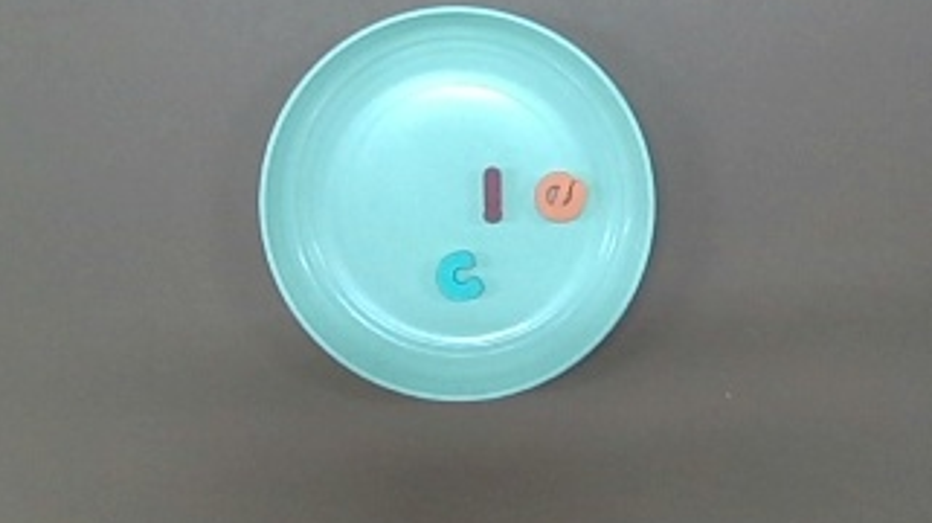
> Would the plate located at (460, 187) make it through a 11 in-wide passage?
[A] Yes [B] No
A
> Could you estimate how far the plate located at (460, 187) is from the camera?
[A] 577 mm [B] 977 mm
A
